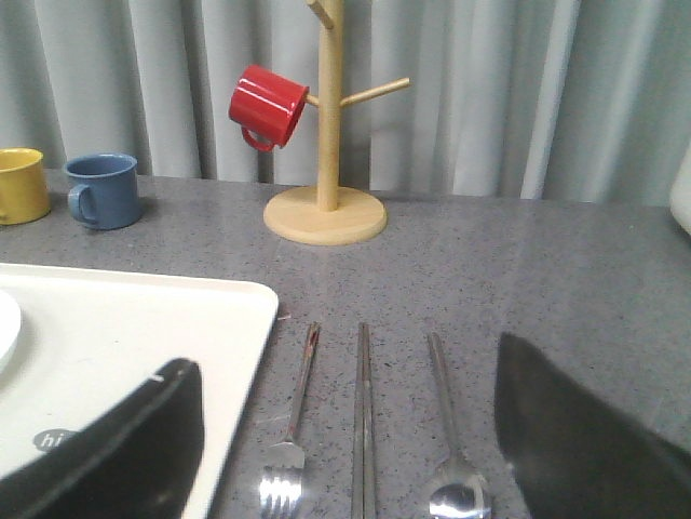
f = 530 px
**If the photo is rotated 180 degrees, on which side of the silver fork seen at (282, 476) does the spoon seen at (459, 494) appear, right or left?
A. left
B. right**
A

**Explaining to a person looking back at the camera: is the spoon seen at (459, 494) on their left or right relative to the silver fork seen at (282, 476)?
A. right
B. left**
B

